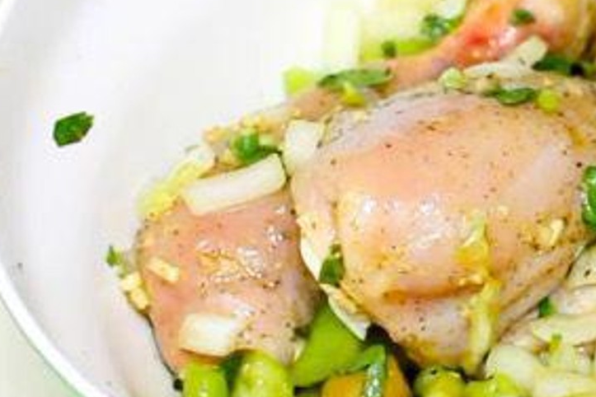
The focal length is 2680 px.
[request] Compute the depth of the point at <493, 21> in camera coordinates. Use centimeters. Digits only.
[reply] 75.1
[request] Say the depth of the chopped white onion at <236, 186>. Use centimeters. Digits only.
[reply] 70.4
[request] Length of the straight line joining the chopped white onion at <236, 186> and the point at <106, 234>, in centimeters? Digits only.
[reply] 3.7
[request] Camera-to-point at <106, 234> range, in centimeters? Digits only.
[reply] 70.9
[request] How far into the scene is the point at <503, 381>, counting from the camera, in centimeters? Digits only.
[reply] 68.0
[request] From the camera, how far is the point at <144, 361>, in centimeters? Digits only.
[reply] 69.3
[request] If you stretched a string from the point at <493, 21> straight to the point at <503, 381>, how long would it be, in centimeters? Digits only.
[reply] 11.7
